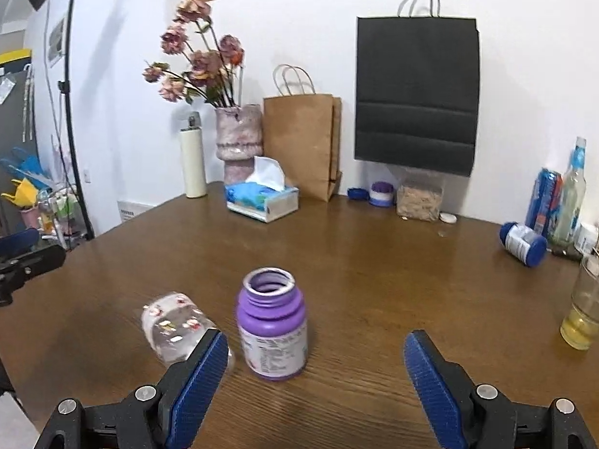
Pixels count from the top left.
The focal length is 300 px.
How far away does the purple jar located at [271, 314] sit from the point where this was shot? About 0.23 meters
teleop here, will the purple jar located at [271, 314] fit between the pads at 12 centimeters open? Yes
